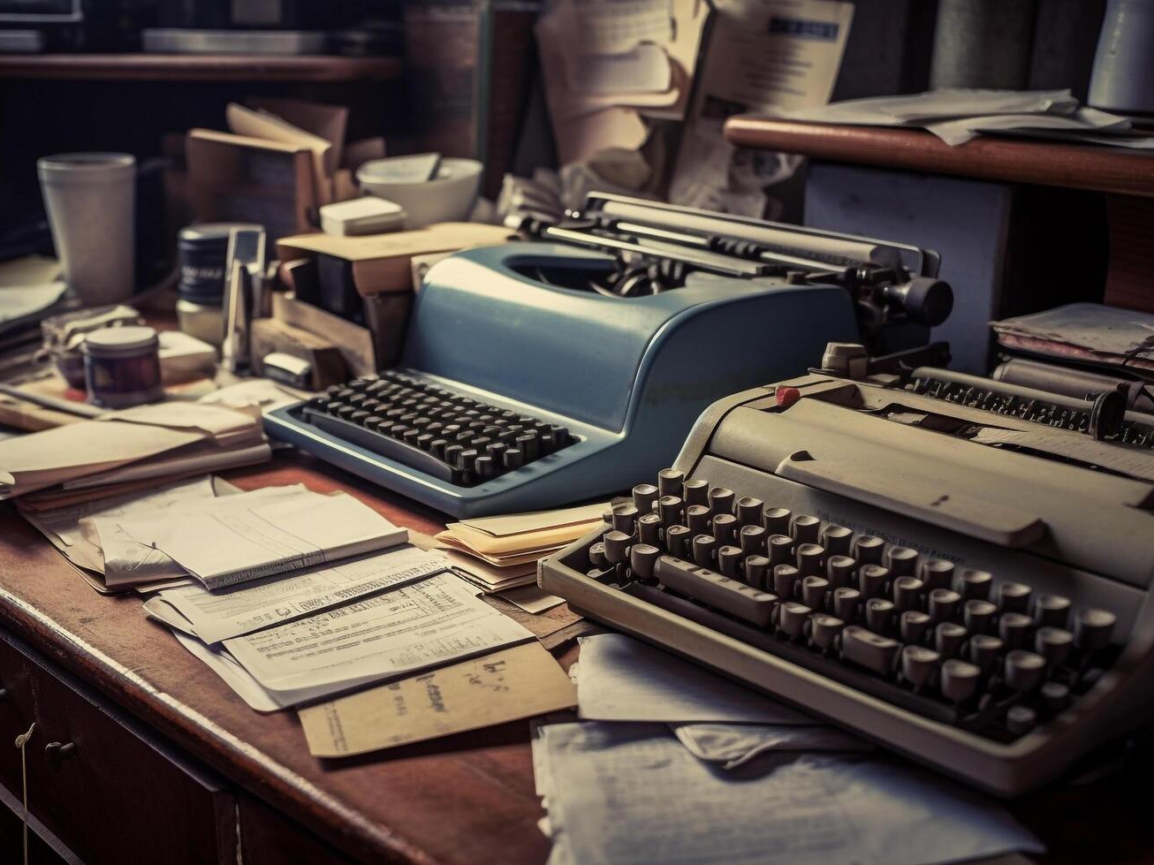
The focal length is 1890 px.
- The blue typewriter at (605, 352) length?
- ~0.452 meters
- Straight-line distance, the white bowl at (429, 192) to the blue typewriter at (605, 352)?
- ~0.403 meters
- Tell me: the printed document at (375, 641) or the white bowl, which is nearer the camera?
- the printed document
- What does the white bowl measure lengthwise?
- ~0.101 meters
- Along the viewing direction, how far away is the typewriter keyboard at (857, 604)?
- ~0.950 meters
